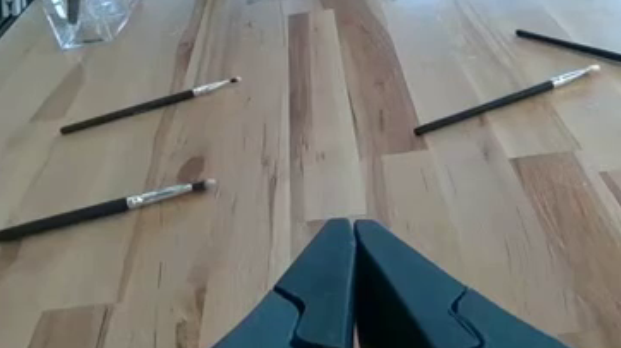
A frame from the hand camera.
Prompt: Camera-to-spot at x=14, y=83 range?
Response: around 49.8cm

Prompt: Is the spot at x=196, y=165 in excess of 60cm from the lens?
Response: no

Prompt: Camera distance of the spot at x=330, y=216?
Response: around 31.9cm

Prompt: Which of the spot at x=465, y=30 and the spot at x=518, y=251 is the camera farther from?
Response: the spot at x=465, y=30

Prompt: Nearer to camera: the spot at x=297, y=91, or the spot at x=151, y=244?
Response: the spot at x=151, y=244

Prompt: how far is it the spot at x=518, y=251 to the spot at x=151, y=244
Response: around 20.0cm

